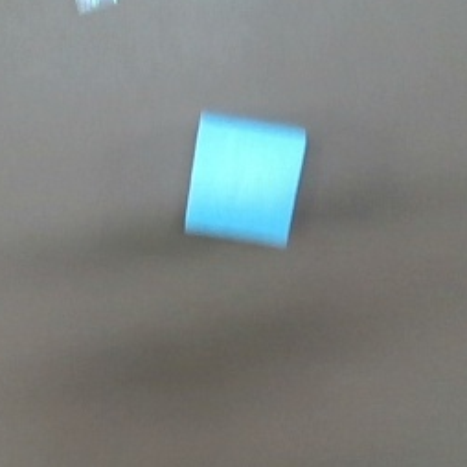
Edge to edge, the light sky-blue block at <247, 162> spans 6.3 centimetres.
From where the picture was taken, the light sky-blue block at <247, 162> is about 41.5 centimetres away.
